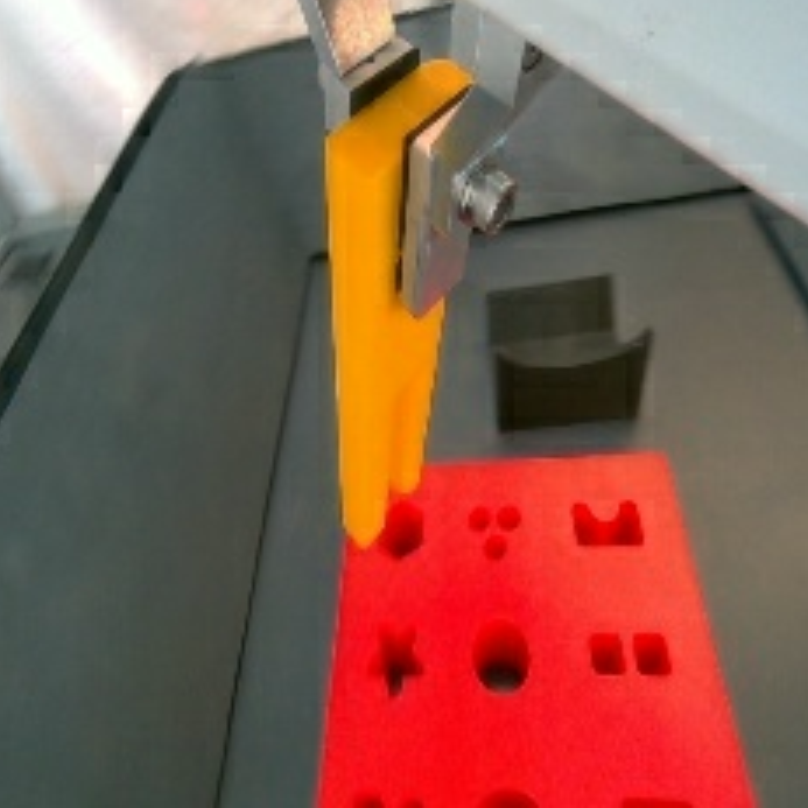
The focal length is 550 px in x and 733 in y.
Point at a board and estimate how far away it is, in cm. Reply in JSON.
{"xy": [540, 652], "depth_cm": 33.4}
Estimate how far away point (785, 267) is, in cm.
52.7
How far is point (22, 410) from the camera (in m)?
0.390
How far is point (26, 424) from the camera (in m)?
0.386
